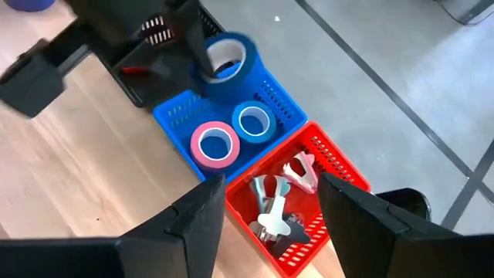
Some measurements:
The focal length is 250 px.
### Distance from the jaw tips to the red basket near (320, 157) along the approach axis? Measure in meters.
Around 0.207 meters to go.

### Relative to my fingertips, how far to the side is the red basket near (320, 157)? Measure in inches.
Something like 3.2 inches right.

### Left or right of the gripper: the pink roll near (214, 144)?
Left, as far as I can tell.

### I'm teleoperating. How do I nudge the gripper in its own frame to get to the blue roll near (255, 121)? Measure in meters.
Shift 0.006 meters left, 0.043 meters down and 0.242 meters forward.

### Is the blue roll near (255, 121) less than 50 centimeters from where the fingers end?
yes

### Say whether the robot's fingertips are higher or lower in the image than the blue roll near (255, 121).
In the image, the robot's fingertips appear lower than the blue roll near (255, 121).

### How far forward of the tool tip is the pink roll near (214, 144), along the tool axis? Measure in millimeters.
The pink roll near (214, 144) is 208 millimeters ahead.

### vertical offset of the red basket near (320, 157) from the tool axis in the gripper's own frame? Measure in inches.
It's 3.2 inches down in the gripper's frame.

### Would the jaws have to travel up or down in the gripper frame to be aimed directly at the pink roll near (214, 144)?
In the gripper's frame, pointing straight at the pink roll near (214, 144) requires the gripper to move down.

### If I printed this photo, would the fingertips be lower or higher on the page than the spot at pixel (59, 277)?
The fingertips are higher in the photo.

